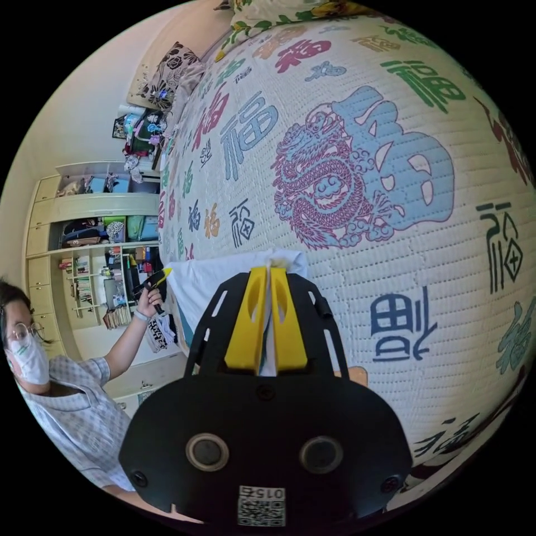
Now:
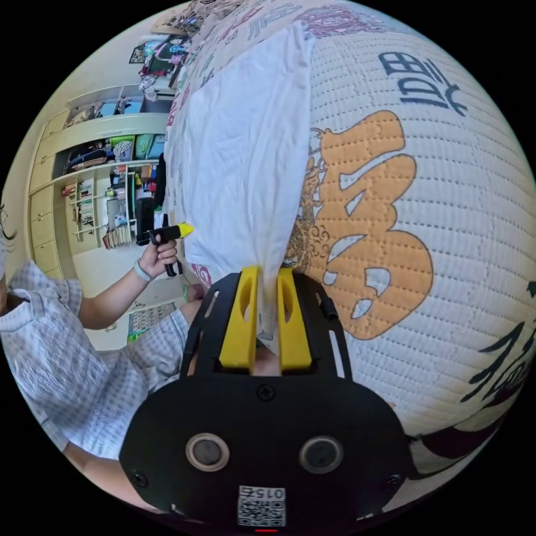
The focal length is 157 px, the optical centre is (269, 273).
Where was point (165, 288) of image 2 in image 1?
[170, 367]
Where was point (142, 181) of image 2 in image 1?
[137, 262]
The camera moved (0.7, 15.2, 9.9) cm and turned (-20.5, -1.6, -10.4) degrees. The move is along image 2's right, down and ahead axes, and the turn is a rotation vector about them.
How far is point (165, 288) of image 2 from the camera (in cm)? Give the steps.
In image 1: (170, 367)
Lens distortion: too large to triangulate
Estimated depth ≈ 227.3 cm
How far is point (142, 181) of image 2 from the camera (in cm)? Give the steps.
In image 1: (137, 262)
Lens distortion: too large to triangulate
Estimated depth ≈ 158.6 cm
